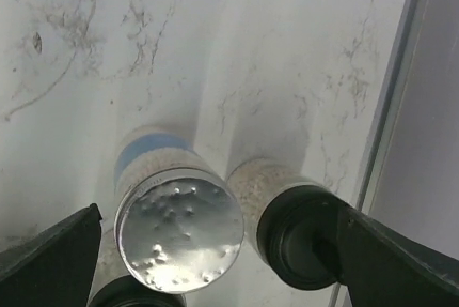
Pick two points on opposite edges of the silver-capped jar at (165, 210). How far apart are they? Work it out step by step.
Actual size ≈ 5.4 cm
Opposite edges: (116, 210), (240, 210)
Size in the image = 240 - 116 = 124 px
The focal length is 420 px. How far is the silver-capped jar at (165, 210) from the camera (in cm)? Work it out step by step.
Distance = focal length * actual size / size in the image = 420 * 5.4 / 124 = 18.3 cm
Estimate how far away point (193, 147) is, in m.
0.331
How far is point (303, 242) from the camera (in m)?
0.247
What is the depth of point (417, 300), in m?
0.089
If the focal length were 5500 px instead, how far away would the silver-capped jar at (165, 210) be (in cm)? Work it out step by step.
Distance = focal length * actual size / size in the image = 5500 * 5.4 / 124 = 239.5 cm
